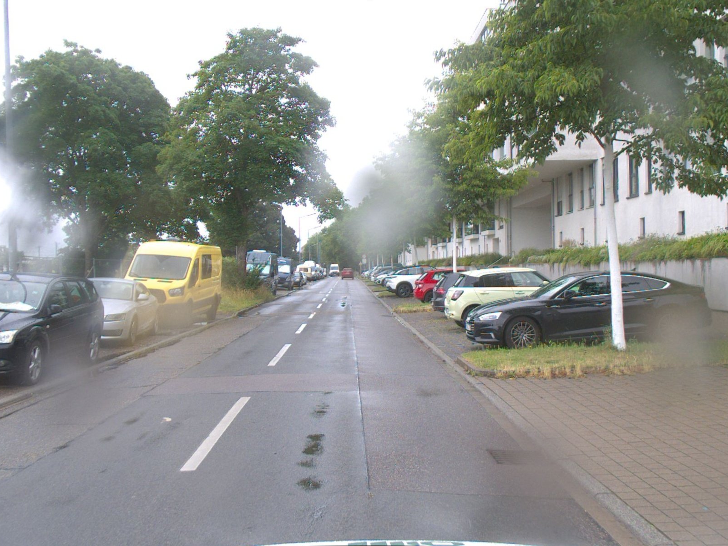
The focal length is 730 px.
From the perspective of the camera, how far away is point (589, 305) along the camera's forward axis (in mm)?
13717

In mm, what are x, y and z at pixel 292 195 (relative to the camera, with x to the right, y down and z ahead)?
(-3668, -3798, 37792)

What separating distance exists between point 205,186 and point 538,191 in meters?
23.8

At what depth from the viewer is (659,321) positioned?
1377 cm

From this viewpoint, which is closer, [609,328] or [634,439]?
[634,439]

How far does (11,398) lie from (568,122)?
8.52m

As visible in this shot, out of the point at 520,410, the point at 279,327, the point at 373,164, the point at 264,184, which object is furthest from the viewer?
the point at 373,164

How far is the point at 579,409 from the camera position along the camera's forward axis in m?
8.18

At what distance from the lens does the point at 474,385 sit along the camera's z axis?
10352 millimetres

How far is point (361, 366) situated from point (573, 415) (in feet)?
15.6

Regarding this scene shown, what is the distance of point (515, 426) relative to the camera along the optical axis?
7566mm

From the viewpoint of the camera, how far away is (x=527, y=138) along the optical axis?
11.4 metres

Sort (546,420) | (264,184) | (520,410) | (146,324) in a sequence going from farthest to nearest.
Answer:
(264,184) → (146,324) → (520,410) → (546,420)

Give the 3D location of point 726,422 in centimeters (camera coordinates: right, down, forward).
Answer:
(360, 141, 727)

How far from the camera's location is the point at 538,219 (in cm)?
5785

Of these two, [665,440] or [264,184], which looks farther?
[264,184]

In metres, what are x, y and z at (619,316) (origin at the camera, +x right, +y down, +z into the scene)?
(4.13, 0.67, 11.86)

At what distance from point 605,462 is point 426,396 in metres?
3.51

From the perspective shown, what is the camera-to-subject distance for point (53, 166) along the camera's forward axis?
46510 mm

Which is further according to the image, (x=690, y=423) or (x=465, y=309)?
(x=465, y=309)

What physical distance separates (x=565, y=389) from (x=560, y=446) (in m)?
2.82

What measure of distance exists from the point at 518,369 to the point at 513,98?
3.76m

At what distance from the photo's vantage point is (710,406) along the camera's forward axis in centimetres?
799
